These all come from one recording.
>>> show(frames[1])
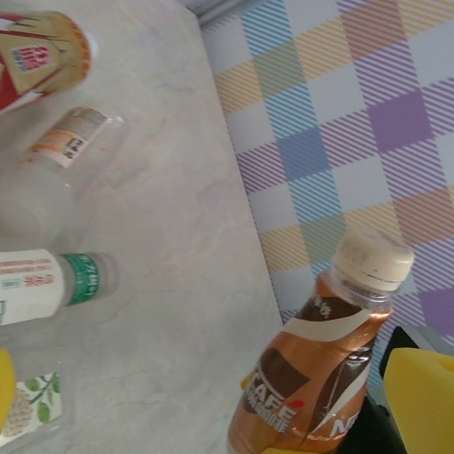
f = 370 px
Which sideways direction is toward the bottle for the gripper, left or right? right
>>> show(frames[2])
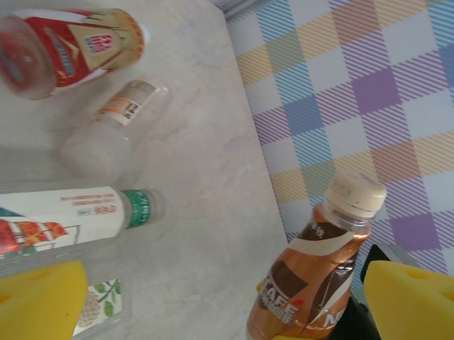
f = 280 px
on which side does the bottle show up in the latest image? right
